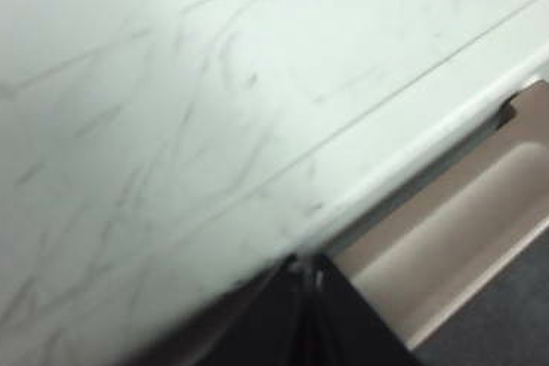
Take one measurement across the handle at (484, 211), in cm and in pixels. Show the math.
Actual size ≈ 2.2 cm
Edges: (448, 170), (520, 251)
Size in pixels = sqrt((520 - 448)^2 + (251 - 170)^2) = 108 px
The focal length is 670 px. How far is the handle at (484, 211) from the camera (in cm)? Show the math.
Distance = focal length * actual size / size in pixels = 670 * 2.2 / 108 = 13.6 cm
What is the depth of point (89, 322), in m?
0.111
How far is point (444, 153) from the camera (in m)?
0.148
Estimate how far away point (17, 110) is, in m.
0.128
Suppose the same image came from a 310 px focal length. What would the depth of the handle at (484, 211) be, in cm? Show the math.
Distance = focal length * actual size / size in pixels = 310 * 2.2 / 108 = 6.3 cm
